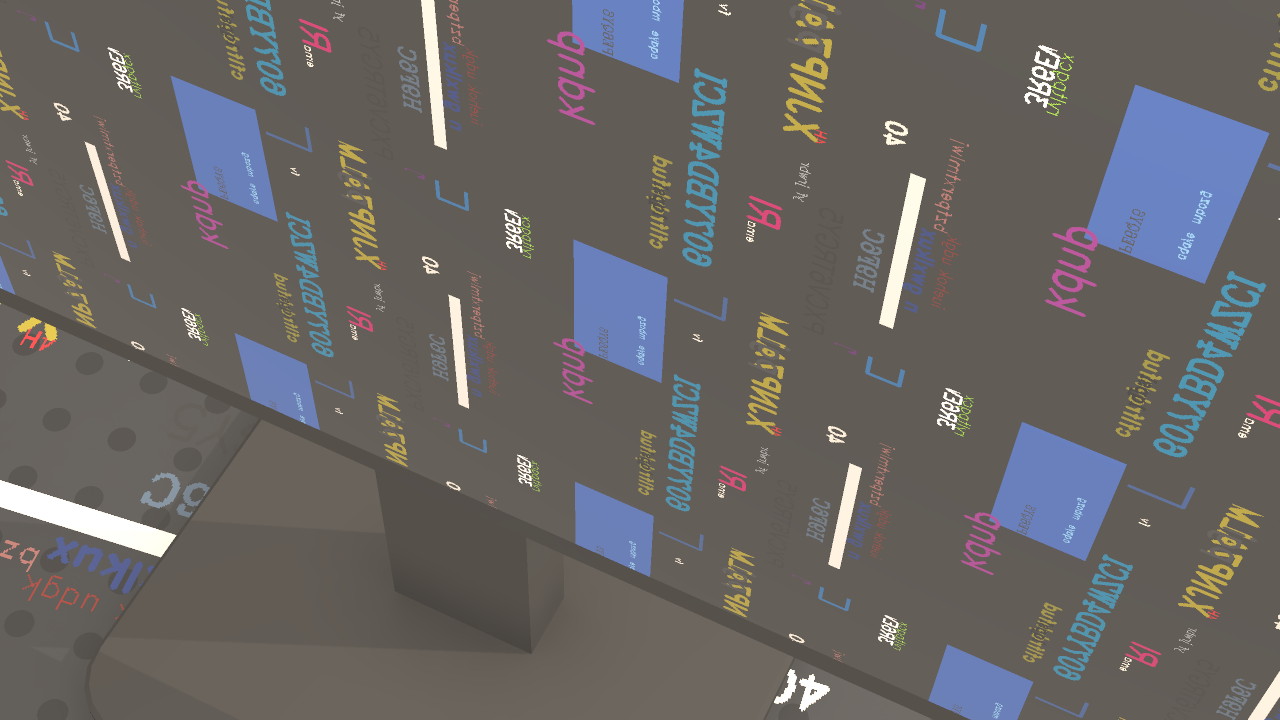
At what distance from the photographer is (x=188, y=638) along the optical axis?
714 mm

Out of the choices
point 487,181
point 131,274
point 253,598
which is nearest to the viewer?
point 487,181

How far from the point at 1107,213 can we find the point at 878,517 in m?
0.145

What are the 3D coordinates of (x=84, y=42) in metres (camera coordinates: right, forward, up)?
(-0.141, 0.516, 0.080)

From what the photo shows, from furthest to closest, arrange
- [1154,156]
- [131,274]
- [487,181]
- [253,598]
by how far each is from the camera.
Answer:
[253,598]
[131,274]
[487,181]
[1154,156]

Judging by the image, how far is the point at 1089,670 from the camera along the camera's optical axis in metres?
0.528

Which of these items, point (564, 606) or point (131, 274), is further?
point (564, 606)

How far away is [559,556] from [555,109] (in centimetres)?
27.6

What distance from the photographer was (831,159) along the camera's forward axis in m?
0.418

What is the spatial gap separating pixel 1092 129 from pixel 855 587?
204 millimetres

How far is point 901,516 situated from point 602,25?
16.1cm

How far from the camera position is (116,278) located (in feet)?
2.006

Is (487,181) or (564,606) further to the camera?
(564,606)

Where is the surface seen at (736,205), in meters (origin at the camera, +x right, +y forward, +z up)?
(0.021, 0.445, 0.034)

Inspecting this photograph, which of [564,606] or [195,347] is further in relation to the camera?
[564,606]

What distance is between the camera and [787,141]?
0.420 metres

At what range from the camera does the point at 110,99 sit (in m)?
0.532

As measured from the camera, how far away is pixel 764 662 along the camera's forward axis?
0.714 metres

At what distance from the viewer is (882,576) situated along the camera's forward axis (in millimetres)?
540

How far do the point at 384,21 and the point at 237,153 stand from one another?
0.089 metres

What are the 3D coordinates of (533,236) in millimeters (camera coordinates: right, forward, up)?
(-26, 491, 30)

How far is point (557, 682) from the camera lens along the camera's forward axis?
2.323 ft

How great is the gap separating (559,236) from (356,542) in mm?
281
